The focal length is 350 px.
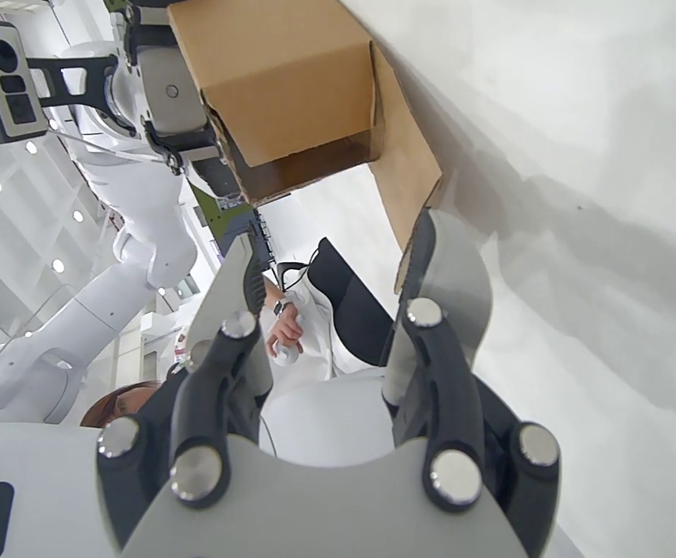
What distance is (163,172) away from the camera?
0.406 metres

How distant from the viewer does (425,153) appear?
5.03 inches

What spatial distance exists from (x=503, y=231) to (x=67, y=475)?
446 millimetres

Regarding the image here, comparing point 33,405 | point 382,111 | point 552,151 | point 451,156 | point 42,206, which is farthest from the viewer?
point 42,206

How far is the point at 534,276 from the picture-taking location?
0.122 metres

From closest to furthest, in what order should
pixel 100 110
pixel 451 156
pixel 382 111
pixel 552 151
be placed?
pixel 552 151 → pixel 451 156 → pixel 382 111 → pixel 100 110

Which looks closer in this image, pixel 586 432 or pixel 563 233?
pixel 563 233

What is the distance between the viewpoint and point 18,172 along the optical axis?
4.558 metres

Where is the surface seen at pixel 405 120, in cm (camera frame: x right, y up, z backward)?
(2.8, 6.7, -13.3)

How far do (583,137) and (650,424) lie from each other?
93mm

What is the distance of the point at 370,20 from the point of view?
5.29 inches

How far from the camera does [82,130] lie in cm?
30.9

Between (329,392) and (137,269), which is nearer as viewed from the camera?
(329,392)

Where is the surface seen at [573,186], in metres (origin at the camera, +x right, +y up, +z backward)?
(0.065, 0.026, -0.088)

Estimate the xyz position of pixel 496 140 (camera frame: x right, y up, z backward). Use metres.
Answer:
(0.053, 0.046, -0.105)

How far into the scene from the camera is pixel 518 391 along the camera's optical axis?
17.8 centimetres

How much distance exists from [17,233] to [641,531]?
627.1 centimetres

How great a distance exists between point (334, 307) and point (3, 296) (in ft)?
17.132

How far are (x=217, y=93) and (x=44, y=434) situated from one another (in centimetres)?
44.5

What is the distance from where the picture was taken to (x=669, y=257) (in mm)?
74

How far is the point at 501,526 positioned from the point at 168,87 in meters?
0.266

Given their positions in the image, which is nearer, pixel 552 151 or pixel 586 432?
pixel 552 151

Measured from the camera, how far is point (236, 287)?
0.100 meters
